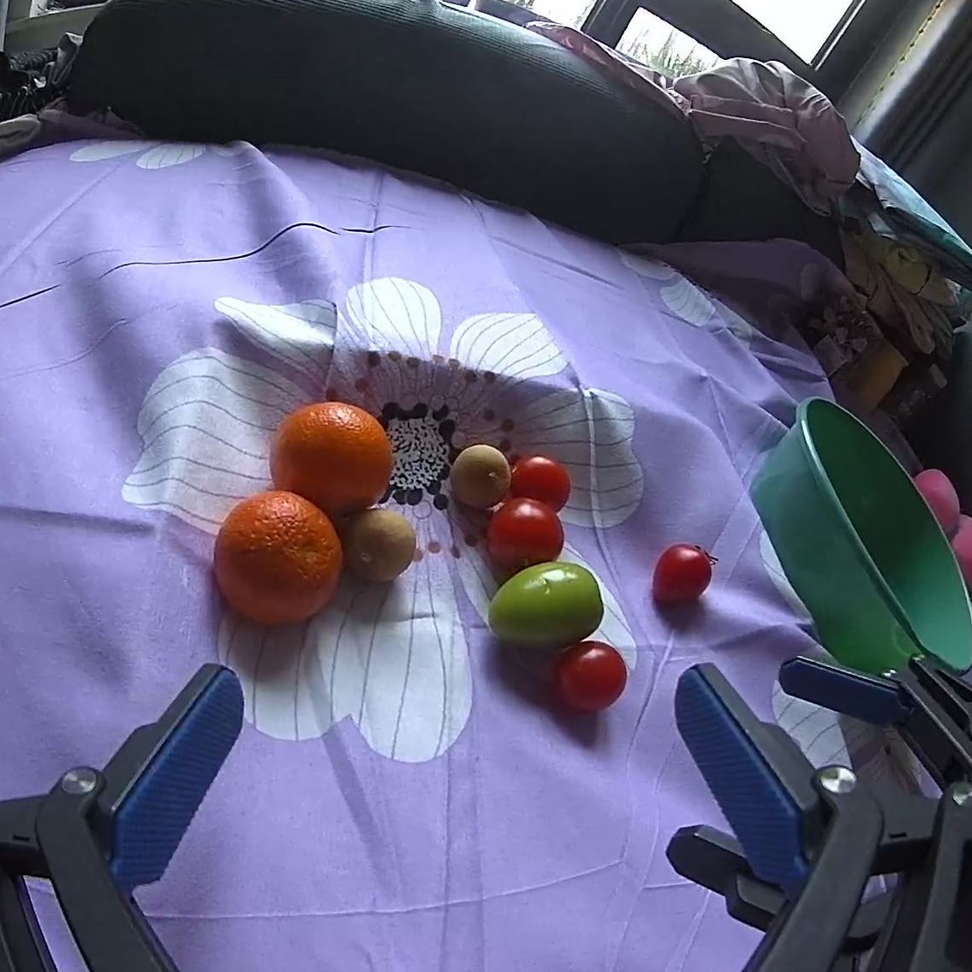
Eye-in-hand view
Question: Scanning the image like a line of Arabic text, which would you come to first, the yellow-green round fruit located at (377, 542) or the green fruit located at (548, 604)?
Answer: The green fruit

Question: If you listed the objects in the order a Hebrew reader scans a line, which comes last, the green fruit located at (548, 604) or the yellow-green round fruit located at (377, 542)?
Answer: The yellow-green round fruit

